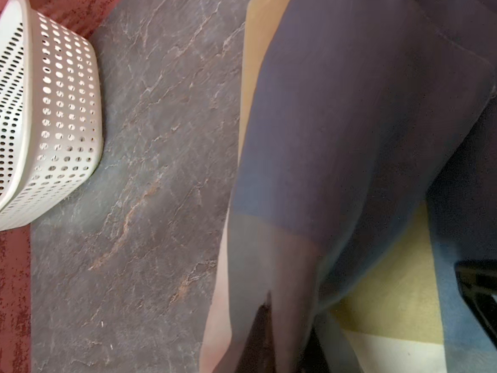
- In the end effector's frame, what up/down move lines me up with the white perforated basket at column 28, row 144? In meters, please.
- Move the gripper 0.031 m down.
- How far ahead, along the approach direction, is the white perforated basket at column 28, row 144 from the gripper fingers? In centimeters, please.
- 19.1 cm forward.
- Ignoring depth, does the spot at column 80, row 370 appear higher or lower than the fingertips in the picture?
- The spot at column 80, row 370 is lower in the picture.
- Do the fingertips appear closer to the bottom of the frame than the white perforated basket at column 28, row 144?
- Yes.
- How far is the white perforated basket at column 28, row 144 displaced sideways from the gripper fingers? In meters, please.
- Around 0.249 m left.
